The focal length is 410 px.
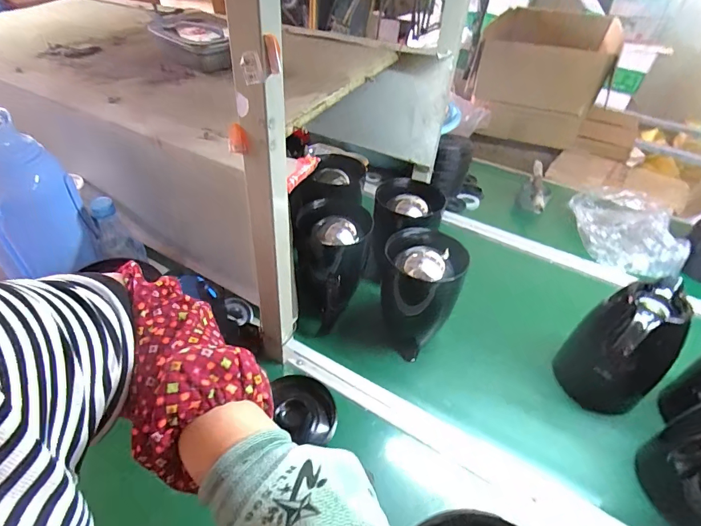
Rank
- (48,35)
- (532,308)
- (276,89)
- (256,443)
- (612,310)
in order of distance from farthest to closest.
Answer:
(48,35)
(532,308)
(612,310)
(276,89)
(256,443)

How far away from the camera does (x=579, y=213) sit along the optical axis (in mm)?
1059

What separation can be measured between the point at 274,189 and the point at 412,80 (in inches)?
20.78

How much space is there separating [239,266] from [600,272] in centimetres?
77.4

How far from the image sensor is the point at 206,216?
655 mm

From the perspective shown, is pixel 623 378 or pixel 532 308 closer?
pixel 623 378

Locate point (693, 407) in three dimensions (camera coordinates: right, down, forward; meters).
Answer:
(0.446, 0.188, 0.560)

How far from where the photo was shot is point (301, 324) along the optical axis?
0.754 meters

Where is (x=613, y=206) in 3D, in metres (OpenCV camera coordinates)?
(0.674, -0.144, 1.093)

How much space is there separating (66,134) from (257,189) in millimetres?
412

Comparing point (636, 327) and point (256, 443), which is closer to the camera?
point (256, 443)

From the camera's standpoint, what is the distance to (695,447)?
48.0cm

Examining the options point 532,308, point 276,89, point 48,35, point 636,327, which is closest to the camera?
point 276,89

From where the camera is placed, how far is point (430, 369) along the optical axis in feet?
2.285

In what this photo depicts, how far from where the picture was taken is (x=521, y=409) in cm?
66.6

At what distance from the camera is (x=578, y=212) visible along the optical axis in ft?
3.463

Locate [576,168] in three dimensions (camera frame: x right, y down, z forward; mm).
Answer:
(821, -345, 1540)

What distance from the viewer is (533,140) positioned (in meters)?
1.632

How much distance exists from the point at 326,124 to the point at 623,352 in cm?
79.2

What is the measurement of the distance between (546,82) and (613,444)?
134.4 centimetres

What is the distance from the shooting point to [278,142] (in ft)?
1.408

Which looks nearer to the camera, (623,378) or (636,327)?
(636,327)

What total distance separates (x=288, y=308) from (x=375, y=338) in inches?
7.12
